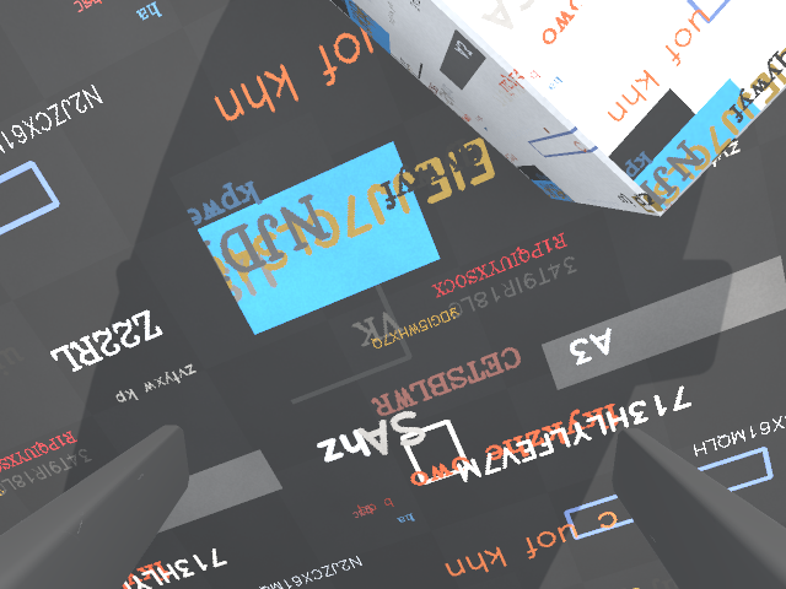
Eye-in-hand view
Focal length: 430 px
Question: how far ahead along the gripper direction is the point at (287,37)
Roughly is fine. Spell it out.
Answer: three centimetres

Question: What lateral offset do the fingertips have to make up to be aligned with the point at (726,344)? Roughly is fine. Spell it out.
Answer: ten centimetres right

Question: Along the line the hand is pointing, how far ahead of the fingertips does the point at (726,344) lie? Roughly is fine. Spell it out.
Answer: four centimetres

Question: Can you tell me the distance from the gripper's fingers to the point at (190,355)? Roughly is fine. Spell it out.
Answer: eight centimetres

